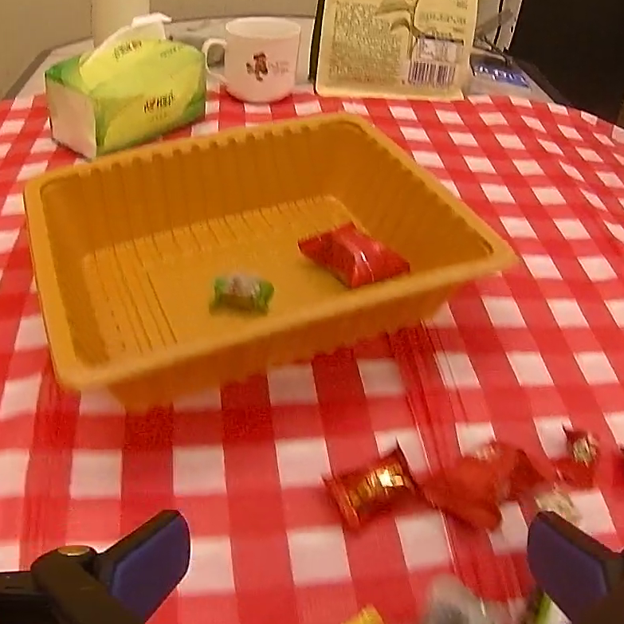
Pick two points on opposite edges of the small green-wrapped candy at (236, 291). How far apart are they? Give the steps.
Real size ≈ 3.9 cm
Opposite edges: (213, 289), (271, 295)
Size in pixels = √((271 − 213)² + (295 − 289)²) = 58 px
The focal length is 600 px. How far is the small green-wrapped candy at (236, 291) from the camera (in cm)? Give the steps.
Depth = focal length × real size / size in pixels = 600 × 3.9 / 58 = 40.3 cm
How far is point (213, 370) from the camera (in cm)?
32.3
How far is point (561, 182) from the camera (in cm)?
57.5
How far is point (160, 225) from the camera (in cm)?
42.7
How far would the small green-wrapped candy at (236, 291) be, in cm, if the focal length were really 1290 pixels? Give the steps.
Depth = focal length × real size / size in pixels = 1290 × 3.9 / 58 = 86.7 cm
